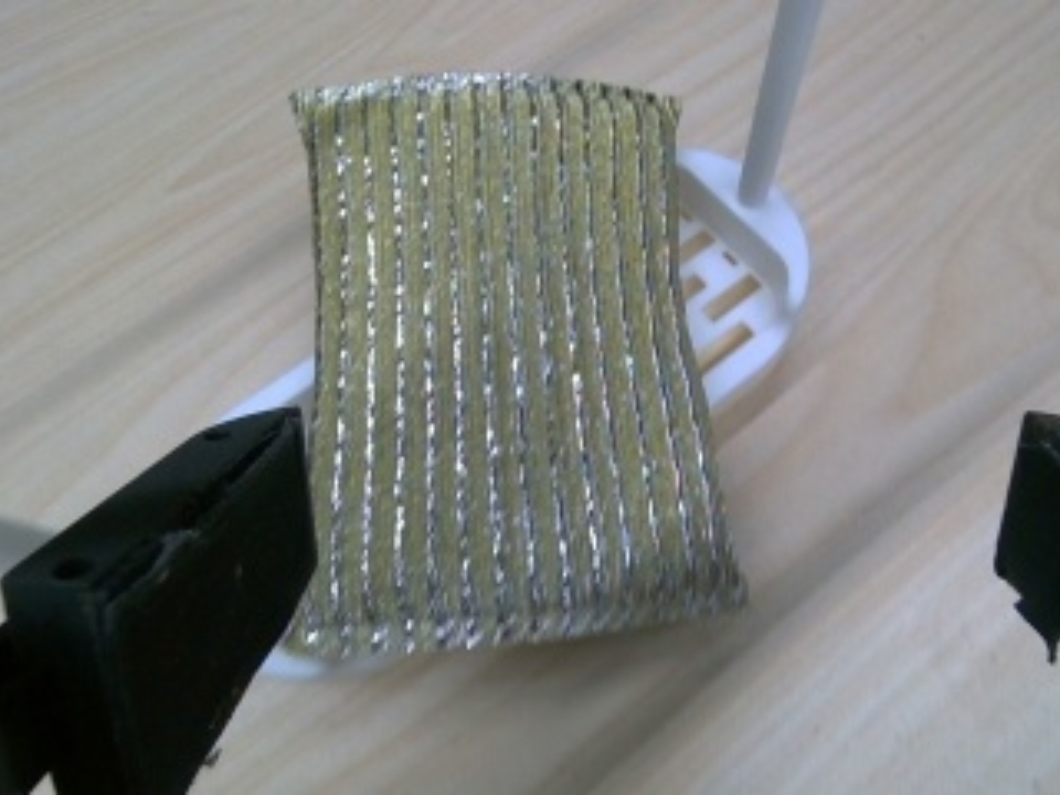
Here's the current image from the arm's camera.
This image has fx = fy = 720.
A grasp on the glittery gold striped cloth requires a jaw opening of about 8.1 centimetres.
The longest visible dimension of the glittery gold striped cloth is 12.4 centimetres.
